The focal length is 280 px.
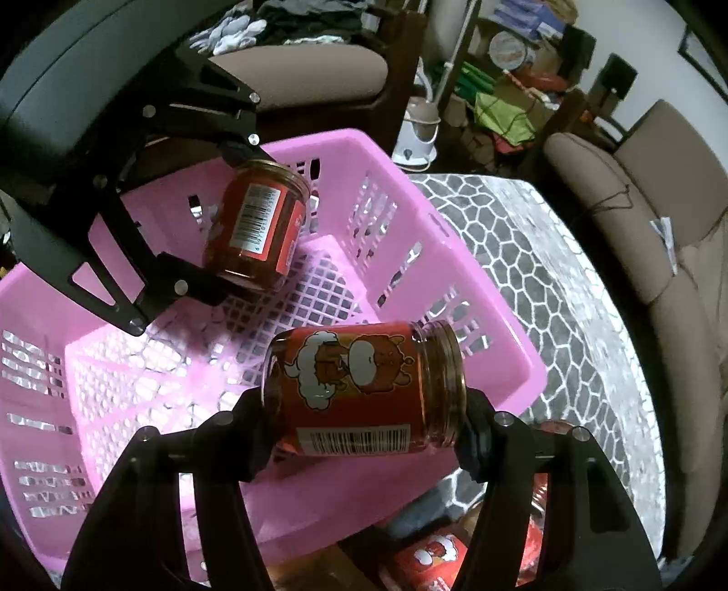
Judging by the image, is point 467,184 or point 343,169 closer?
point 343,169

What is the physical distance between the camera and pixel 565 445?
2.44 inches

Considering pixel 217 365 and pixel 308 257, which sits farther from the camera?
pixel 308 257

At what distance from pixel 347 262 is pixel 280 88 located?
0.535 metres

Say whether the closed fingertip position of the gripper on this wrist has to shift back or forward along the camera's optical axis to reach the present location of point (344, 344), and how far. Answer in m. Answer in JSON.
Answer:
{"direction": "back", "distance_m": 0.039}

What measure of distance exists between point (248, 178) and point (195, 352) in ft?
0.440

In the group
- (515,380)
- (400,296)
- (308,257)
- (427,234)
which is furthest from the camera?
(308,257)

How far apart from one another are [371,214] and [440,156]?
3.450ft

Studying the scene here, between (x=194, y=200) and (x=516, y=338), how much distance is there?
0.686 feet

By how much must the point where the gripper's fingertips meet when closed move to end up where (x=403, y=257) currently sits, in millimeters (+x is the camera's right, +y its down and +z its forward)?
(25, -60, 46)

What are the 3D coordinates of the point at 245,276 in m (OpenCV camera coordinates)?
(-0.054, -0.008, 0.122)

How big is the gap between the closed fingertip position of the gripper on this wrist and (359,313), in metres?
0.095

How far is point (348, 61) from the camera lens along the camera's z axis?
0.517m

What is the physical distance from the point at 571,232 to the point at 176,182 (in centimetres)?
47.1

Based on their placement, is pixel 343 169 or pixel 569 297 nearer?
pixel 343 169

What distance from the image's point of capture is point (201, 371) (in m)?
0.175

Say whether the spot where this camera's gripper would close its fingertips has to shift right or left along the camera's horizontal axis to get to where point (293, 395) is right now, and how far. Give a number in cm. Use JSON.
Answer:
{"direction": "left", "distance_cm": 2.3}

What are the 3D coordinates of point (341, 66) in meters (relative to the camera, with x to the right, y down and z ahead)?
(-0.051, -0.552, 0.516)

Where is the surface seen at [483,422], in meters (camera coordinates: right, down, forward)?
(0.038, 0.040, 0.076)

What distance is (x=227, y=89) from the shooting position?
0.116 m

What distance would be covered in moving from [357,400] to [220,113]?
157 mm

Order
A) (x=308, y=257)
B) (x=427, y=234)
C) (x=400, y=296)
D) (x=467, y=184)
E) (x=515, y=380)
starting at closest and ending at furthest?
(x=515, y=380) < (x=427, y=234) < (x=400, y=296) < (x=308, y=257) < (x=467, y=184)

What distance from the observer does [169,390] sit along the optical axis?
161 mm

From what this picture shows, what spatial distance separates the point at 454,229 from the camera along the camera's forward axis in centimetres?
27.9

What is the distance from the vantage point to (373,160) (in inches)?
6.51

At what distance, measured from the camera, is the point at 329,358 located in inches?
3.47

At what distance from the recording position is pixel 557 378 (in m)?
0.219
